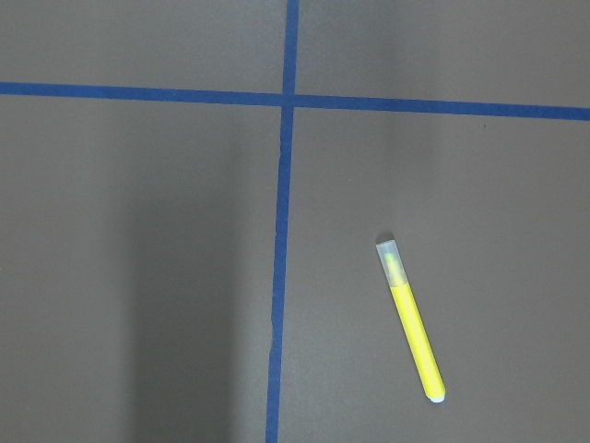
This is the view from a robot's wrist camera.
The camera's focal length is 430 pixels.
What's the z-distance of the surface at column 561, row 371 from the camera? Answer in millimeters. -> Roughly 348 millimeters.
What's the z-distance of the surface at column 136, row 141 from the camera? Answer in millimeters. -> Roughly 348 millimeters.
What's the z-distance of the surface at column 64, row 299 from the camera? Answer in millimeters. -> Roughly 352 millimeters.
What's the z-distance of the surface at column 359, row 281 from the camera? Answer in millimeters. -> Roughly 348 millimeters.
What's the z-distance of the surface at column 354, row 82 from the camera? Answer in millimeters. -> Roughly 344 millimeters.
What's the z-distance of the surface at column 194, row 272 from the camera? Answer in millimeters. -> Roughly 350 millimeters.
